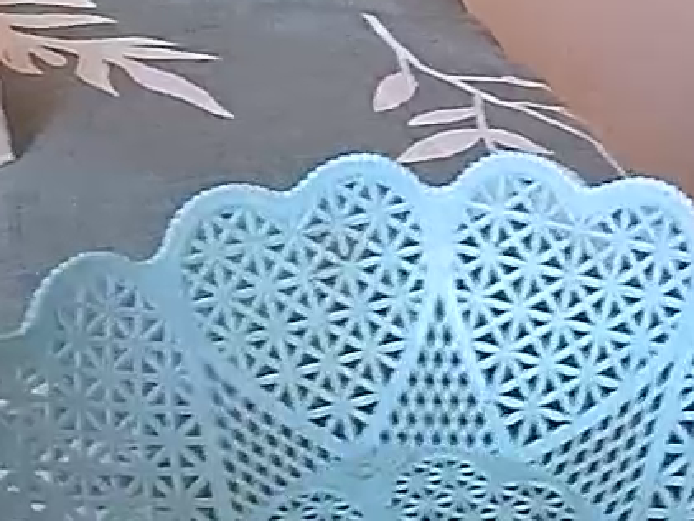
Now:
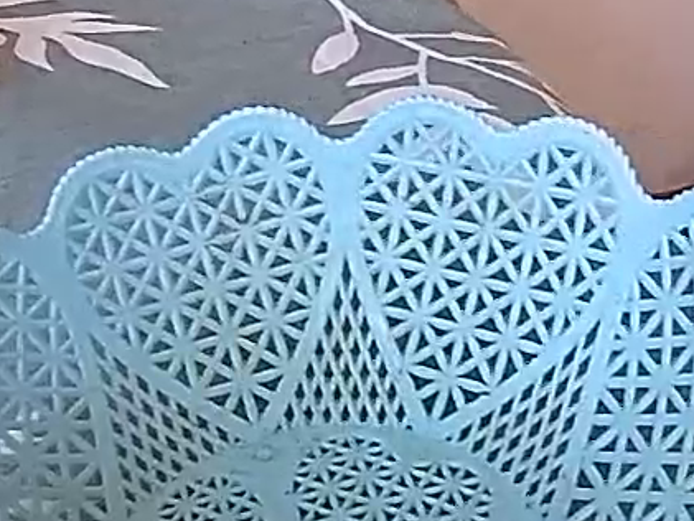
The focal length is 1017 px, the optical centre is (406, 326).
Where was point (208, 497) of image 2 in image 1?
[313, 510]
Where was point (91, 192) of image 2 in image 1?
[206, 225]
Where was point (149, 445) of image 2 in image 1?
[254, 462]
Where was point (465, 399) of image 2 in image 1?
[547, 427]
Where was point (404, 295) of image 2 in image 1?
[493, 332]
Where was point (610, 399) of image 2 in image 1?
[681, 431]
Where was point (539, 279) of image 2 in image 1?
[618, 322]
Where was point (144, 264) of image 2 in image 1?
[252, 294]
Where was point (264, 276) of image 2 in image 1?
[363, 309]
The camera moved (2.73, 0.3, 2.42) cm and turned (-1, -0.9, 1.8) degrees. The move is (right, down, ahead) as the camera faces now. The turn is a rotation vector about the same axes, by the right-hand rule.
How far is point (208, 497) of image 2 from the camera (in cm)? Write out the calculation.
Same point in image 1: (313, 510)
Lens distortion: small
Without the rotation = (313, 510) rotated by (1, 0.9, -1.8) degrees = (335, 494)
Shift in x = 335 - 208 = 127 px
Pixels from centre = 335 - 406 = -71 px
Depth = (focal length · move right - pixels from centre · move ahead) / shift = (1017 · 2.73 - (-71) · 2.42) / 127 = (2776.41 - (-171.82)) / 127 = 2948.23 / 127 = 23.2 cm
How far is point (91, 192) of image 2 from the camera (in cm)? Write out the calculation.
Same point in image 1: (206, 225)
Lens distortion: too large to triangulate
Depth by eye ≈ 23.9 cm
